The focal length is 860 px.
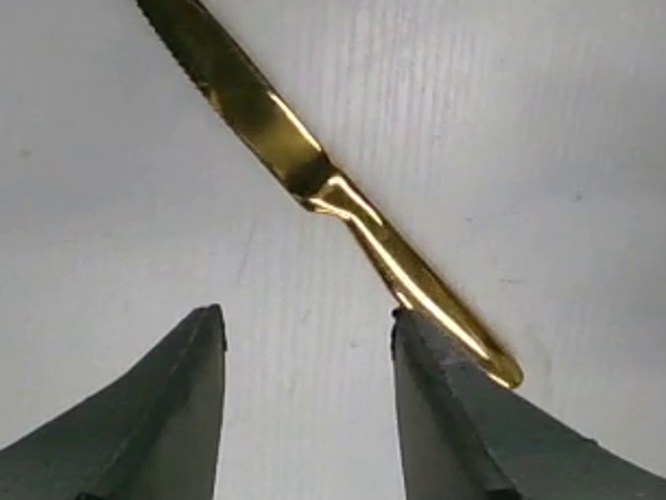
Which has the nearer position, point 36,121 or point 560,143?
point 36,121

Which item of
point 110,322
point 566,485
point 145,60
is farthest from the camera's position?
point 110,322

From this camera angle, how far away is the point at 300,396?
30.6cm

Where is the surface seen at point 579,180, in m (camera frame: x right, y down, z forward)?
(0.084, -0.024, 0.294)

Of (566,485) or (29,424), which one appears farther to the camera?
(29,424)

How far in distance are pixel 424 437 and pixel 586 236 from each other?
0.682 feet

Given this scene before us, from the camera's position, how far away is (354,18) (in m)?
0.266

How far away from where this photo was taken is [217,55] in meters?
0.263

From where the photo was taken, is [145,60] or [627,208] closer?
[145,60]

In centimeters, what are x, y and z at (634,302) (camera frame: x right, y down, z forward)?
(10.9, 1.9, 31.3)

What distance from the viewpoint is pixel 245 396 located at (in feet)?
0.993

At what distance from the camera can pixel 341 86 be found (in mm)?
272

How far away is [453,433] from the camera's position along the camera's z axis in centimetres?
9.1

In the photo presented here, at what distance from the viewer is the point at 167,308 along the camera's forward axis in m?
0.288

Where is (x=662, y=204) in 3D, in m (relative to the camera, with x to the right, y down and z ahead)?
(0.116, -0.016, 0.302)

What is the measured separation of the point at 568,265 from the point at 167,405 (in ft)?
0.754

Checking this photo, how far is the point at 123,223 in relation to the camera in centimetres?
27.6

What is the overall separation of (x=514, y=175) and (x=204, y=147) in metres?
0.104

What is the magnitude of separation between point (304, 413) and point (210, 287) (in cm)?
5.9

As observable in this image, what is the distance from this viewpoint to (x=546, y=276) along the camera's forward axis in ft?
0.999

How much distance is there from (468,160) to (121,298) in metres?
0.124

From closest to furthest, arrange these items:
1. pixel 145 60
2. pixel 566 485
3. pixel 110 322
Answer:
1. pixel 566 485
2. pixel 145 60
3. pixel 110 322

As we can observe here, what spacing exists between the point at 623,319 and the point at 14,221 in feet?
0.705
